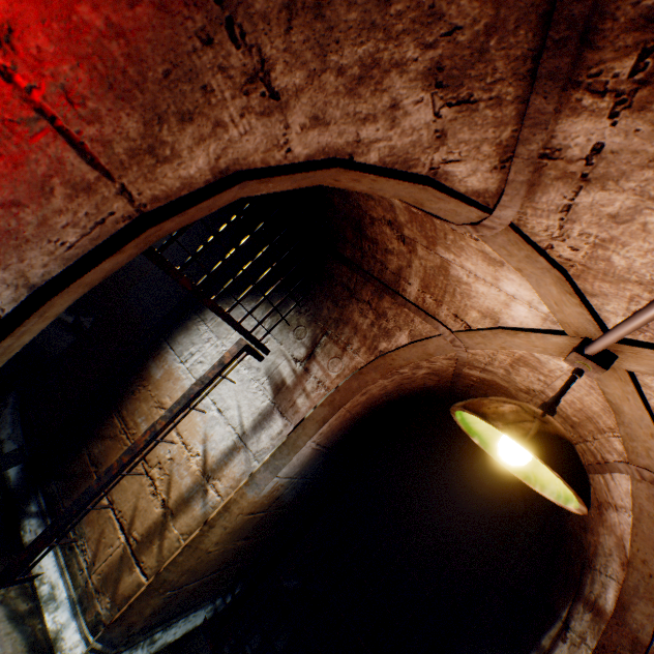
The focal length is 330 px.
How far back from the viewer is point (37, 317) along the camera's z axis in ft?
2.21

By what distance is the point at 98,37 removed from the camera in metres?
0.46

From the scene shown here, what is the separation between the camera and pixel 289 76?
60 cm

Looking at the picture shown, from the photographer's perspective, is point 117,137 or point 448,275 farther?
point 448,275

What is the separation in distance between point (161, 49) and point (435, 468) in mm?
5797

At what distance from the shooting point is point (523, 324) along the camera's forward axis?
1452 millimetres

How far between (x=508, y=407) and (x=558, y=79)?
86cm

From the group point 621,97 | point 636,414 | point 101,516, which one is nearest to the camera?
point 621,97

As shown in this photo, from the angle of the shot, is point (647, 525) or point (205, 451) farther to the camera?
point (205, 451)

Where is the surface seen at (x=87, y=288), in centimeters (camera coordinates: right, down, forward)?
(-55, -9, 75)

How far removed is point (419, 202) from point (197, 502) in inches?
90.0

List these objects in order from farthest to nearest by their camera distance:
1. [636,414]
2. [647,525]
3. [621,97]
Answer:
[647,525] > [636,414] > [621,97]

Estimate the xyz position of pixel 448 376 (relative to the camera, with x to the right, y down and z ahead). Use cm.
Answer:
(86, 35, 234)

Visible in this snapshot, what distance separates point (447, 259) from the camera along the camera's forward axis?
5.03ft

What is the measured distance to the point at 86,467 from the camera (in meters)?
2.54

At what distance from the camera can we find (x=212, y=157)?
665mm

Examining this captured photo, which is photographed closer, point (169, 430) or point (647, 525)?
point (647, 525)

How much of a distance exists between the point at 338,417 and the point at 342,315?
755 mm

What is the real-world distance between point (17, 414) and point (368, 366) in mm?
3220

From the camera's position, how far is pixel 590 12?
0.53m

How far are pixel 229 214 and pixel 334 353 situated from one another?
1.66 meters

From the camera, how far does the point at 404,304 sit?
77.2 inches

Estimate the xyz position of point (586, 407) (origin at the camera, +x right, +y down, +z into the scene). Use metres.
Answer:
(1.23, 0.38, 1.57)
